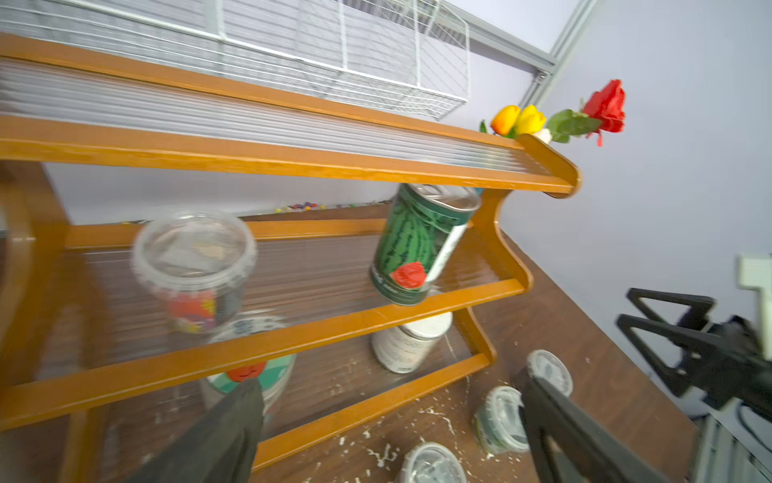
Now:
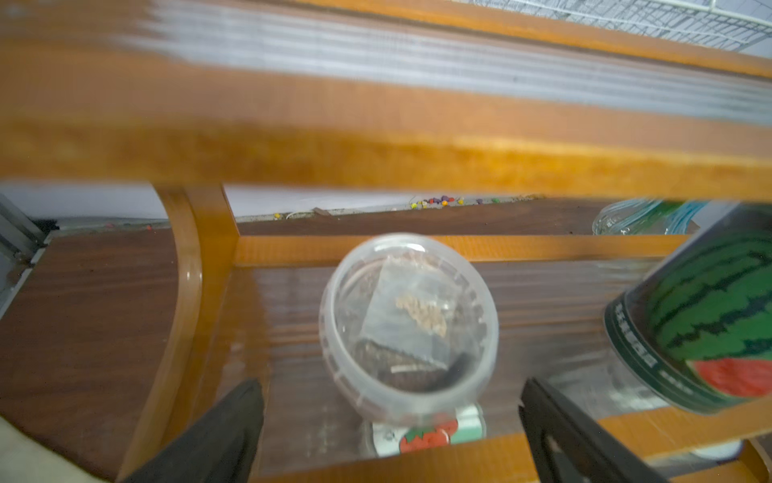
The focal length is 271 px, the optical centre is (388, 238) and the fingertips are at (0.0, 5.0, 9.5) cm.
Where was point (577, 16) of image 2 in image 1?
[331, 95]
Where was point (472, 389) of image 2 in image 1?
[228, 277]
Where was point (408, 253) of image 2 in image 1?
[206, 221]
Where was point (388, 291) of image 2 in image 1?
[186, 240]
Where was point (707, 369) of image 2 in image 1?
[395, 276]
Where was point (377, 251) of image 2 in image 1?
[181, 219]
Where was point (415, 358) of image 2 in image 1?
[198, 268]
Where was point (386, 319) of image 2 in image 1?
[181, 252]
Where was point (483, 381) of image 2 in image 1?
[237, 274]
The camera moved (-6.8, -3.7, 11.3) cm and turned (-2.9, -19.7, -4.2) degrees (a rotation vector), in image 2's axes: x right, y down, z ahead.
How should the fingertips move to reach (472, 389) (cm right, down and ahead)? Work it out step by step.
In image 1: (228, 277)
Lens distortion: small
Without the rotation = (228, 277) rotated by (2.9, 19.7, 4.2) degrees = (335, 252)
Parallax in x = 335 − 472 = -137 px
Pixels from centre = 335 − 388 = -53 px
Depth = (focal length × move right − pixels from centre × move ahead) / parallax = (271 × (-6.8) − (-53) × 11.3) / (-137) = (-1842.8 − (-598.9)) / (-137) = -1243.9 / (-137) = 9.1 cm
Right of the camera ≈ 2.8 cm
Down from the camera ≈ 4.7 cm
Offset = (right, down, depth) − fingertips = (2.8, 4.7, 9.1) − (0.0, 5.0, 9.5) = (2.8, -0.3, -0.4) cm
Is that point where the fingertips would close? maybe
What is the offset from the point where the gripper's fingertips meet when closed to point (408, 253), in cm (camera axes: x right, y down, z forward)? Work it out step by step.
In image 1: (206, 221)
Lens distortion: small
Without the rotation = (206, 221) rotated by (2.9, 19.7, 4.2) degrees = (321, 202)
Parallax in x = 321 − 408 = -87 px
Pixels from centre = 321 − 388 = -67 px
Depth = (focal length × move right − pixels from centre × move ahead) / parallax = (271 × (-6.8) − (-67) × 11.3) / (-87) = (-1842.8 − (-757.1)) / (-87) = -1085.7 / (-87) = 12.5 cm
Right of the camera = (x − centre x) × depth / focal length = (408 − 388) × 12.5 / 271 = 0.9 cm
Down from the camera = (y − centre y) × depth / focal length = (253 − 238) × 12.5 / 271 = 0.7 cm
Offset = (right, down, depth) − fingertips = (0.9, 0.7, 12.5) − (0.0, 5.0, 9.5) = (0.9, -4.3, 3.0) cm
Is that point where the fingertips would close? no
